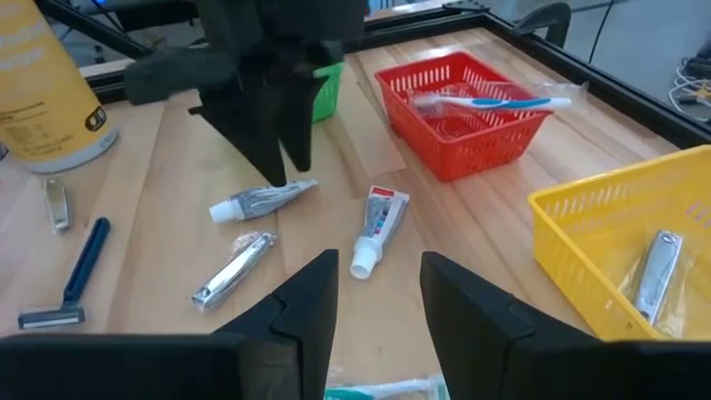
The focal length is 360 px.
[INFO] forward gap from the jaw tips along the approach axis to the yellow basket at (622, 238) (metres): 0.150
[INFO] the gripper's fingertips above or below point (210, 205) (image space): below
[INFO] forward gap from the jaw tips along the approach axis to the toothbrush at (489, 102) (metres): 0.258
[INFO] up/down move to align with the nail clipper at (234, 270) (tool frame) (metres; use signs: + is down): 0.091
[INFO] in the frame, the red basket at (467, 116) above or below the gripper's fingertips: above
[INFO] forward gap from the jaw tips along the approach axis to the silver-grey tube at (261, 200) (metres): 0.211
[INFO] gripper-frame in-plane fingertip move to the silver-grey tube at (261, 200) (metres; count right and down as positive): [-0.094, 0.058]
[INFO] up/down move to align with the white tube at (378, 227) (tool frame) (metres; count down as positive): 0.063
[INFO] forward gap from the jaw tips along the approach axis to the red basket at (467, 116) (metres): 0.277
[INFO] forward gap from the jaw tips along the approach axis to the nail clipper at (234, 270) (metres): 0.145
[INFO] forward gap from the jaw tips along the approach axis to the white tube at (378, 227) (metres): 0.164
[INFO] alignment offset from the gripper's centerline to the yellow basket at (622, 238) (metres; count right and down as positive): [0.195, 0.066]
